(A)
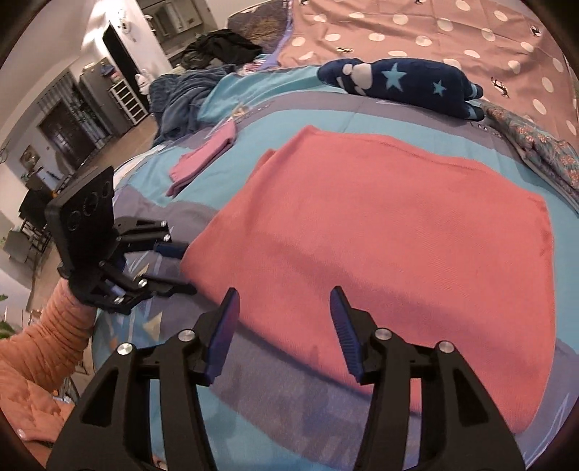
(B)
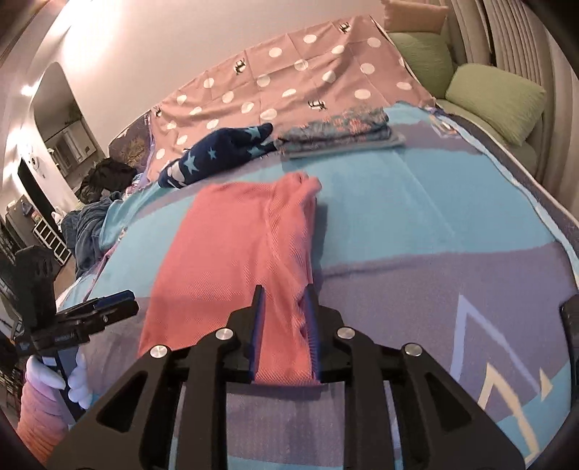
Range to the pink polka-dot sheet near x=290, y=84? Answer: Looking through the camera, the pink polka-dot sheet near x=290, y=84 is about 34.9 inches away.
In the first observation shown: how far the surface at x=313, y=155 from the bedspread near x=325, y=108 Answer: The bedspread near x=325, y=108 lies at a distance from the surface at x=313, y=155 of about 6.2 inches.
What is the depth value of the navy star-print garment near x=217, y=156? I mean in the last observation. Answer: Along the camera's viewing axis, the navy star-print garment near x=217, y=156 is 17.9 inches out.
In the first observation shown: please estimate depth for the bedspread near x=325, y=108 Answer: In camera coordinates, the bedspread near x=325, y=108 has a depth of 14.2 inches.
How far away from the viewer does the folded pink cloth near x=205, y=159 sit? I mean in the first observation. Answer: From the lens, the folded pink cloth near x=205, y=159 is about 16.4 inches away.
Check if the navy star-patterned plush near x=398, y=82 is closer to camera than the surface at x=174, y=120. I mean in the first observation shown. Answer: Yes
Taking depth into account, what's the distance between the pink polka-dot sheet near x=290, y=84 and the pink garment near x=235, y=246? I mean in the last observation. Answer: The straight-line distance between the pink polka-dot sheet near x=290, y=84 and the pink garment near x=235, y=246 is 38.8 inches.
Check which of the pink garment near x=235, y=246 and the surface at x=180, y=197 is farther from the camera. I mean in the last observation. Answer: Depth comparison of the pink garment near x=235, y=246 and the surface at x=180, y=197: the farther is the surface at x=180, y=197.
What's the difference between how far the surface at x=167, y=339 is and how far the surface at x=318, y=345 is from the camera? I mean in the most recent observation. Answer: Relative to the surface at x=318, y=345, the surface at x=167, y=339 is further back by 3.8 inches.
